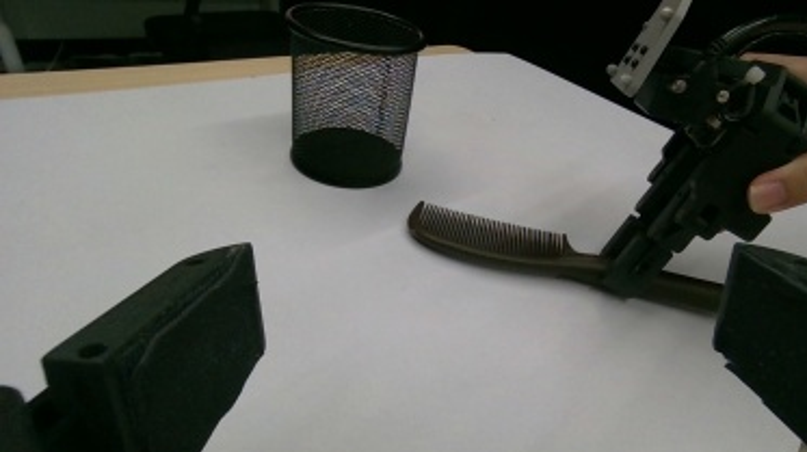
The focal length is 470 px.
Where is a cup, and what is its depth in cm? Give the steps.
Location: (349, 81)
Edges: (293, 95), (412, 95)
Size in the image = 412 − 293 = 119 px
Physical size ≈ 7.7 cm
Distance = focal length × physical size / size in the image = 470 × 7.7 / 119 = 30.4 cm
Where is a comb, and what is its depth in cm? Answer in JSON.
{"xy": [505, 245], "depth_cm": 30.2}
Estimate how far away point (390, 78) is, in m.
0.292
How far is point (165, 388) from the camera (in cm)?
6.3
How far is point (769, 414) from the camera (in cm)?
24.9
